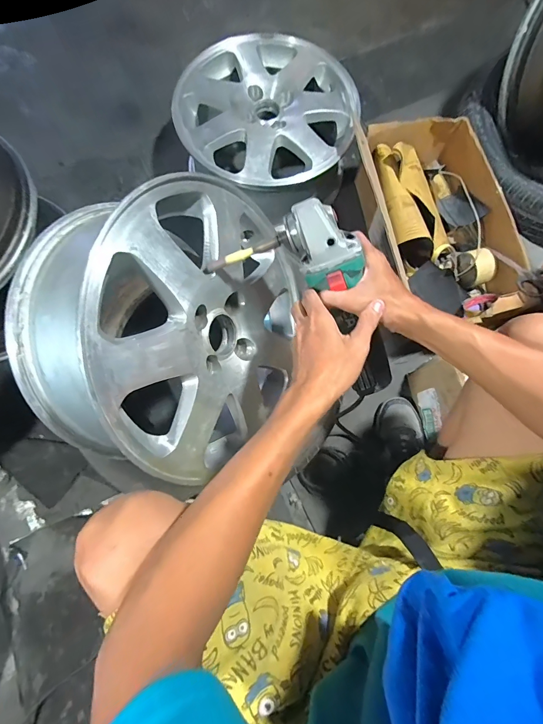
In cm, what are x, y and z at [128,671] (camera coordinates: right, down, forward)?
(-9.3, 20.3, 22.4)

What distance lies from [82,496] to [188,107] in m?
0.901

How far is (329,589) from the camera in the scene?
1.388 feet

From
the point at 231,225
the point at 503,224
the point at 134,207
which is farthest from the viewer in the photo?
the point at 503,224

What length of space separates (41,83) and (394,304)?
1.284 metres

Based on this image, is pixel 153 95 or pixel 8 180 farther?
pixel 153 95

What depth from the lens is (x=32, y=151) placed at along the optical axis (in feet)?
3.301

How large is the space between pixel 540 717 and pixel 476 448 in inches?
12.98

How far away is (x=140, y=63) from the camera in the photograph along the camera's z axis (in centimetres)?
103.3

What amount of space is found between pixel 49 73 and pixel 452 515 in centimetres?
149.4

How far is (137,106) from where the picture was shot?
40.74 inches

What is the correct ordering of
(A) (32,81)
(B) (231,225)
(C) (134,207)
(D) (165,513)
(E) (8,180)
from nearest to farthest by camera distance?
1. (D) (165,513)
2. (C) (134,207)
3. (B) (231,225)
4. (E) (8,180)
5. (A) (32,81)

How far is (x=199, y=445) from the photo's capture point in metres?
0.448

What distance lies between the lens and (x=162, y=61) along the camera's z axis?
1.038 m

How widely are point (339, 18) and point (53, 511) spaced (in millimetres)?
1682

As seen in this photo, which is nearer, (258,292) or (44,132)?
(258,292)

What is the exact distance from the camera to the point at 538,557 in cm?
38.2

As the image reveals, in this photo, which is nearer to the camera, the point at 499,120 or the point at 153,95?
the point at 499,120

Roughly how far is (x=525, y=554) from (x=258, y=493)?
33.3 cm

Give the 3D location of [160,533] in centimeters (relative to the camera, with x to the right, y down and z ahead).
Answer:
(-9.7, 15.0, 29.9)

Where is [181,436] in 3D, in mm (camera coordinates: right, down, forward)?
(-110, 91, 420)

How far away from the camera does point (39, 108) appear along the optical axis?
40.22 inches

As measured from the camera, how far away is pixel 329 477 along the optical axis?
730mm
